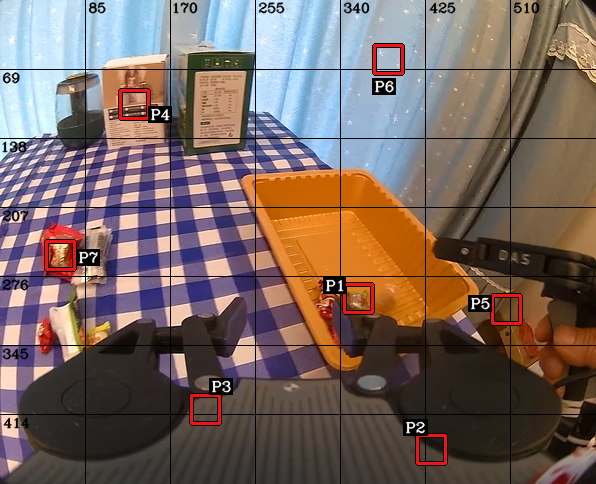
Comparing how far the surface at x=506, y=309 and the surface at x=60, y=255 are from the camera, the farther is the surface at x=506, y=309.
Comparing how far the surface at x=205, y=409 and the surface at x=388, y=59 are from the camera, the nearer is the surface at x=205, y=409.
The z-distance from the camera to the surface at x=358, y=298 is 0.30m.
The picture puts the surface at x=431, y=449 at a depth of 0.04m.
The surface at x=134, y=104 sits 0.45m from the camera.
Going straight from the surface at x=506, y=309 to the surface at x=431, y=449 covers 1.46m.
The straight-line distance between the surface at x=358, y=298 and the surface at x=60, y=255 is 0.36m.
